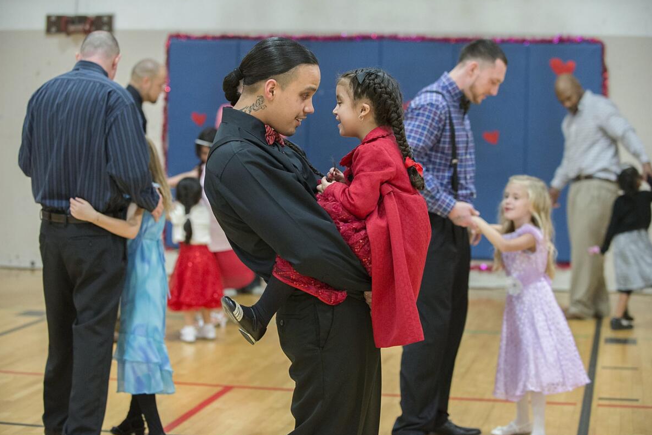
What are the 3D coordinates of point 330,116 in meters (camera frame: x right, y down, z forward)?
(0.05, -1.09, 8.63)

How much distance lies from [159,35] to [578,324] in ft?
18.3

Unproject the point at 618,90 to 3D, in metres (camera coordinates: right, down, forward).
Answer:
(3.10, -1.34, 8.47)

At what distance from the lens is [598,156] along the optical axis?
718cm

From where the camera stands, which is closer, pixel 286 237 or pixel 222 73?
pixel 286 237

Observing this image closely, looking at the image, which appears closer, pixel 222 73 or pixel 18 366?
pixel 18 366

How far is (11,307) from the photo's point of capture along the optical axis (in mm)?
7189

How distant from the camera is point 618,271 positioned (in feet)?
22.2

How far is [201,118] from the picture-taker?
879 cm

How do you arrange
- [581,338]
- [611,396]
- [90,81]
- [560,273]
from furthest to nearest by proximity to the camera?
1. [560,273]
2. [581,338]
3. [611,396]
4. [90,81]

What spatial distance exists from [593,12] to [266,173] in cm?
736

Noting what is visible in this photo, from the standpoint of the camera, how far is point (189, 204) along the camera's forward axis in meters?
6.11

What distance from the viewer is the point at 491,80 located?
384cm

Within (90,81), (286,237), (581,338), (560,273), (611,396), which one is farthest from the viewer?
(560,273)

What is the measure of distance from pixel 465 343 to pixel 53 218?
3689 mm

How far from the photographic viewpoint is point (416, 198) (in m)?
2.27

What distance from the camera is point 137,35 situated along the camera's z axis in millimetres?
9219

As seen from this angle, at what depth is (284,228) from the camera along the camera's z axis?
2023 mm

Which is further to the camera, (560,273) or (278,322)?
(560,273)

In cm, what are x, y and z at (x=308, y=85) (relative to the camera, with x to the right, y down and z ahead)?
(-5, -36, 220)

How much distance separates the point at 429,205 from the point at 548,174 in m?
5.17

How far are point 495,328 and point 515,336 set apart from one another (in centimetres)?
285

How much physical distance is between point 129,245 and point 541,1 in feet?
20.8
